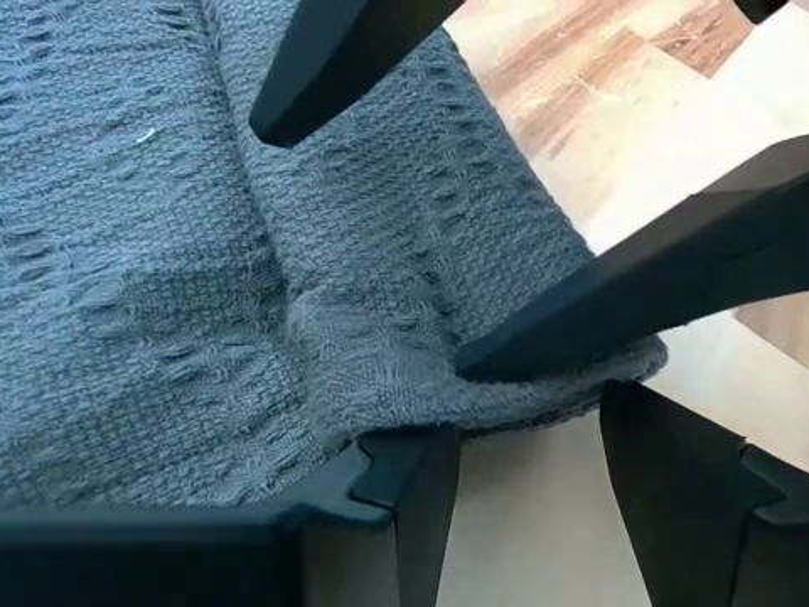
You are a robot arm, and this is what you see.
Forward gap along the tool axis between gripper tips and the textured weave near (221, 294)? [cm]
Estimated 1.4 centimeters.
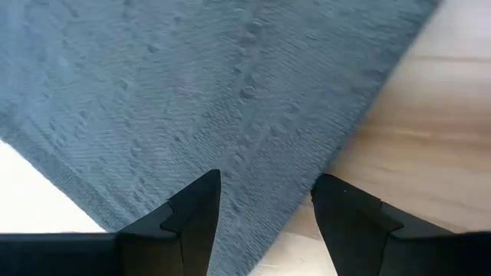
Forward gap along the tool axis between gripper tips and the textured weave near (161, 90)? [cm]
Estimated 3.6 centimeters.
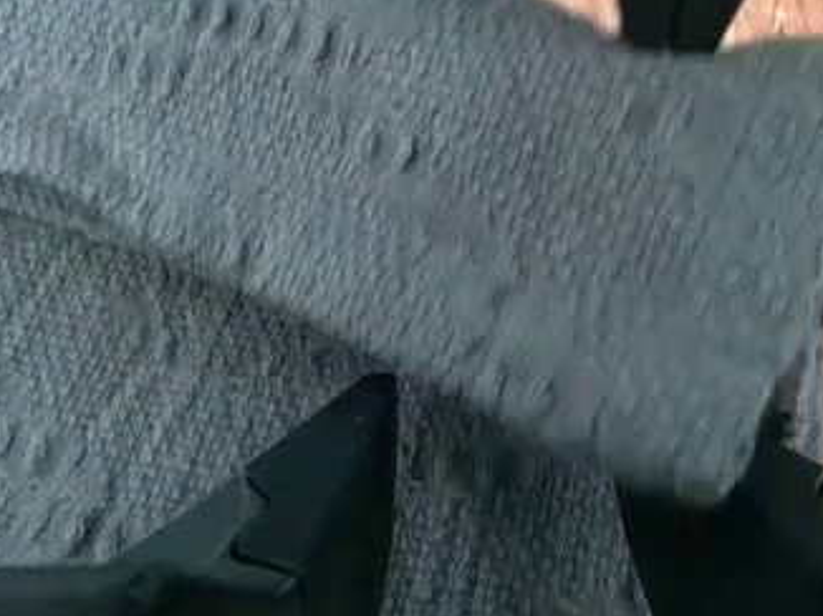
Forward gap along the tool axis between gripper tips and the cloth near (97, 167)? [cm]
Estimated 2.4 centimeters.
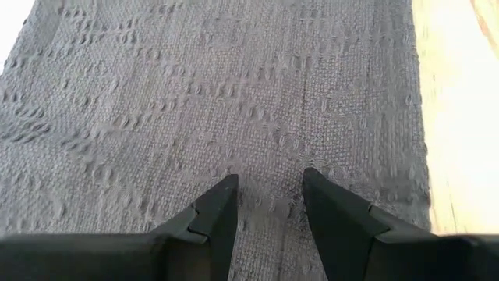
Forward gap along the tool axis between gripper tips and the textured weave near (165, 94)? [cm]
Estimated 3.1 centimeters.
